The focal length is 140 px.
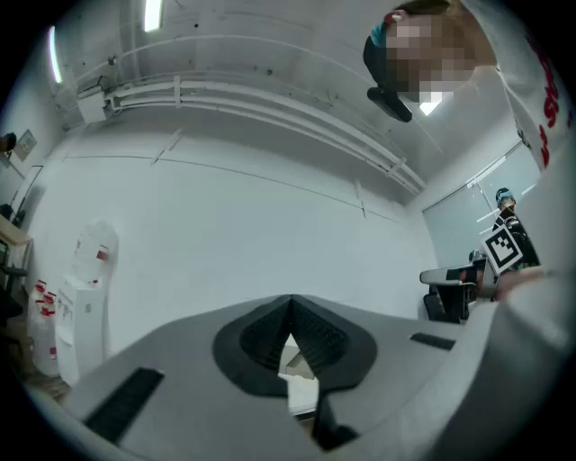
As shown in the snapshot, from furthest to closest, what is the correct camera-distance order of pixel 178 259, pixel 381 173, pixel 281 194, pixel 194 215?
pixel 381 173
pixel 281 194
pixel 194 215
pixel 178 259

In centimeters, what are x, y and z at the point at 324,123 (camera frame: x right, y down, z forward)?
(36.4, -106.2, 114.1)

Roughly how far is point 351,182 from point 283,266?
55.22 inches

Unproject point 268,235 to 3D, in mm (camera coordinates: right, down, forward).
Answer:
(-136, 43, 935)

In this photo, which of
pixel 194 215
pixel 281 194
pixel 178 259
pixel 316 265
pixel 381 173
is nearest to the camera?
pixel 178 259

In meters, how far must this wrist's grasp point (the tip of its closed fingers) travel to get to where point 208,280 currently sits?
0.793

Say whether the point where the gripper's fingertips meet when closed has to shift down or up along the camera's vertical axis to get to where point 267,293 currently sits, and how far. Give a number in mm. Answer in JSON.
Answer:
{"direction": "down", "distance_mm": 341}

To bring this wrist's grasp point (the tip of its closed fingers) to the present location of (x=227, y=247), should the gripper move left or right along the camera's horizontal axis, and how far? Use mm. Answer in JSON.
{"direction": "left", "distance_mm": 391}

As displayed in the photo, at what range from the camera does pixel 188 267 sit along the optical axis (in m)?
0.680

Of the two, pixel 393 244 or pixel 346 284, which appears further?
pixel 393 244

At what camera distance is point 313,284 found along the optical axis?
90.7cm

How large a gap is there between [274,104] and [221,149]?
65.1cm

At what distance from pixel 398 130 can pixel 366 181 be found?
1.065m

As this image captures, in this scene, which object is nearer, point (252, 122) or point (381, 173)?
point (252, 122)

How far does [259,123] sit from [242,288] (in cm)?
183.8

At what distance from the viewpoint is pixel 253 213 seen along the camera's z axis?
0.957 m

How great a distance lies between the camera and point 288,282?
858 millimetres

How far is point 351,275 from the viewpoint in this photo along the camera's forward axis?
40.99 inches

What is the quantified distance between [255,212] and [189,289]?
0.651 meters

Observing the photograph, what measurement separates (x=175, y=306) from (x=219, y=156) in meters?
1.200

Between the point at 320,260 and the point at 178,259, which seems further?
the point at 320,260

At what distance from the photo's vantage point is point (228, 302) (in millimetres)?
691

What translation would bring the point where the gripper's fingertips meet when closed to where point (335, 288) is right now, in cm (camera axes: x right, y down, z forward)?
(34.7, 39.5, 83.9)

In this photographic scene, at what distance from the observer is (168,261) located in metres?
0.646

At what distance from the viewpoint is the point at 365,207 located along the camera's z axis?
1.452 meters

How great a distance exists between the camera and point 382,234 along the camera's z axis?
1.402 metres

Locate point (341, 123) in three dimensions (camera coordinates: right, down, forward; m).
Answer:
(0.509, -1.008, 1.057)
